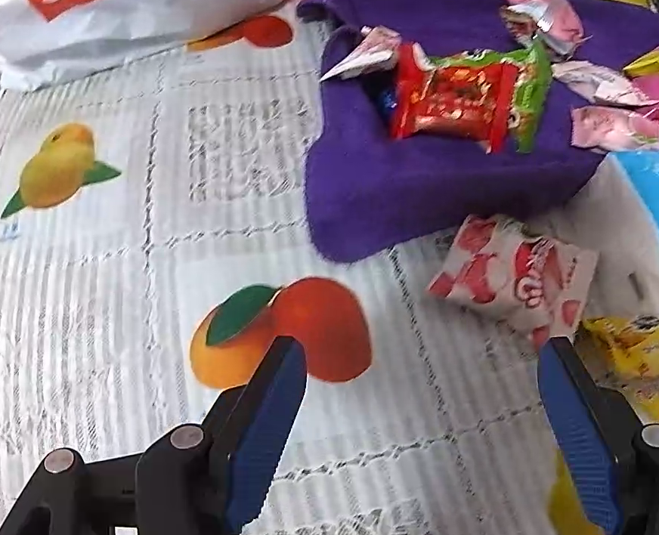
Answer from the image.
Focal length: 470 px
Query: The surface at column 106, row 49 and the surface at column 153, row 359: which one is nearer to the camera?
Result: the surface at column 153, row 359
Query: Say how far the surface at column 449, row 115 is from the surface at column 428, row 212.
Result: 6.3cm
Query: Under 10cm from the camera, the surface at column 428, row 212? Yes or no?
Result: no
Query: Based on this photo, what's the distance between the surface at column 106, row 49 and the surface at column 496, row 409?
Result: 33.5cm
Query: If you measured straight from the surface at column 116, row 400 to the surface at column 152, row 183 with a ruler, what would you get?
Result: 11.9cm
